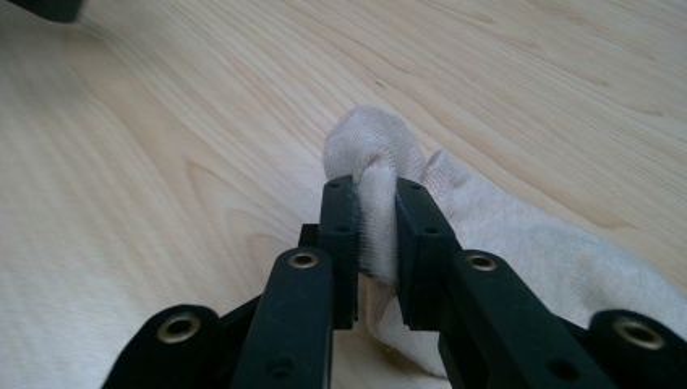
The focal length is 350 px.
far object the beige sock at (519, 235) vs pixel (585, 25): Pixel (585, 25)
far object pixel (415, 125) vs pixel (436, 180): Pixel (415, 125)
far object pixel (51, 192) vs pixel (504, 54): Pixel (504, 54)
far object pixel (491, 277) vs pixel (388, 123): Pixel (388, 123)
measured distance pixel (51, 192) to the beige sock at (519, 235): 19 centimeters
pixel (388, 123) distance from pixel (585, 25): 24 centimeters
